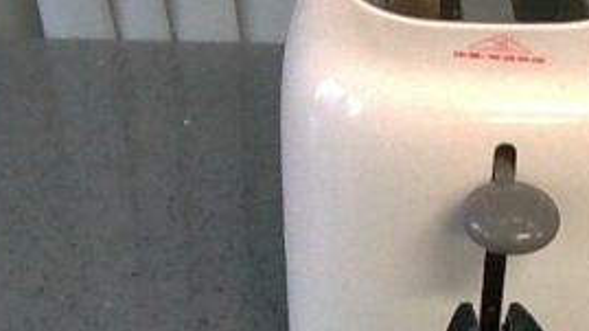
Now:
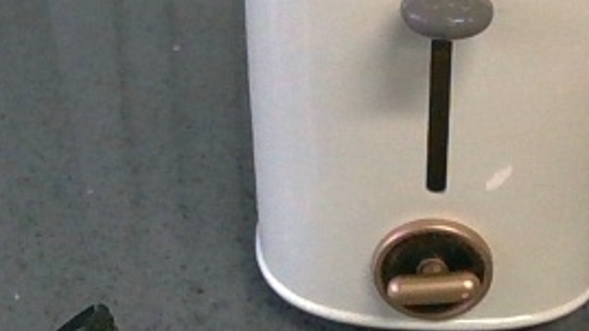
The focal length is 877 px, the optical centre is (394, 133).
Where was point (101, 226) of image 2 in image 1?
out of view
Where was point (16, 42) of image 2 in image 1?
[20, 115]
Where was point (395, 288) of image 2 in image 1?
out of view
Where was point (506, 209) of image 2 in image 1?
out of view
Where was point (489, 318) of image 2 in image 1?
out of view
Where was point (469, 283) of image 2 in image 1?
out of view
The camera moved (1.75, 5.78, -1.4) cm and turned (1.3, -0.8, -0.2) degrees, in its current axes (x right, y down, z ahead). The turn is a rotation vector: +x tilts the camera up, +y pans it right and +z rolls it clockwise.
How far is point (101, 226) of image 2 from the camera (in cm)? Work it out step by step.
Same point in image 1: out of view, so can't triangulate
Depth by eye ≈ 37.9 cm
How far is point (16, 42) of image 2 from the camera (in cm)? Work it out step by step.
Same point in image 1: (20, 115)
Lens distortion: small
With the camera's turn undone = (20, 115) rotated by (-1.3, 0.8, 0.2) degrees = (34, 134)
Disparity in y = 134 − 42 = 92 px
Pixels from centre = 134 − 133 = 1 px
Depth = (focal length × move down − pixels from centre × move ahead) / disparity = (877 × 5.78 − 1 × (-1.4)) / 92 = (5069.06 − (-1.4)) / 92 = 5070.46 / 92 = 55.1 cm
